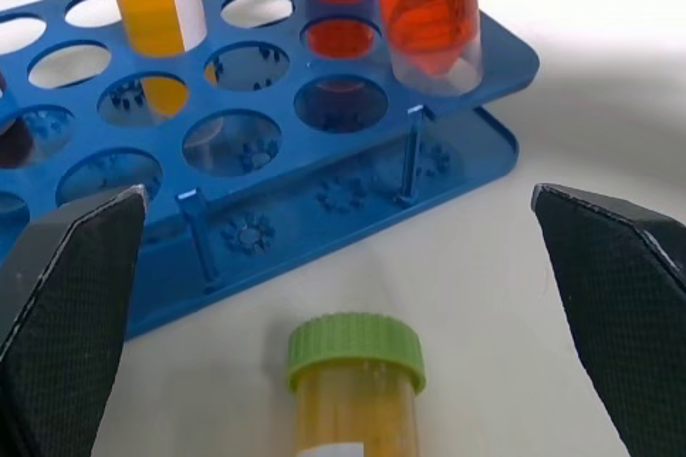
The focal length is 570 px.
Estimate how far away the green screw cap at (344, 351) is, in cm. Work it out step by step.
Real span ≈ 3.5 cm
Edge pixels: (290, 350), (421, 353)
Apparent span = √((421 − 290)² + (353 − 350)²) = 131 px
Depth = focal length × real span ÷ apparent span = 570 × 3.5 ÷ 131 = 15.2 cm
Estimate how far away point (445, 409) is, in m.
0.15
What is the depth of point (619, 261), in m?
0.08
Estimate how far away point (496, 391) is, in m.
0.15
